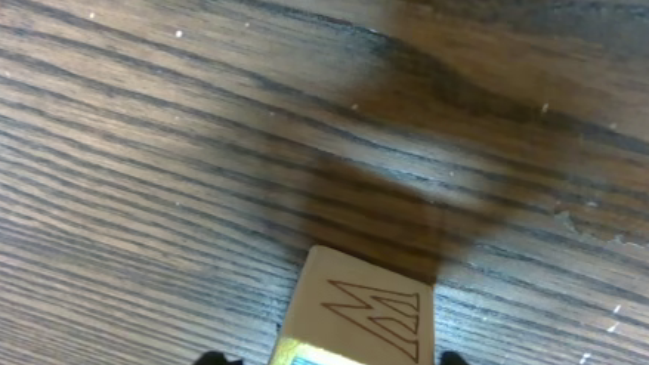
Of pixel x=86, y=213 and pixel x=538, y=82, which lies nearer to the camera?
Pixel x=538, y=82.
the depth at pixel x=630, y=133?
I'd estimate 0.09 m.
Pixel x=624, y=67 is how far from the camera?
Roughly 0.08 m.
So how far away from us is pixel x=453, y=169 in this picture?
Around 0.10 m.
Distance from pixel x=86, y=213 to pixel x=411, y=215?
Just about 0.08 m.
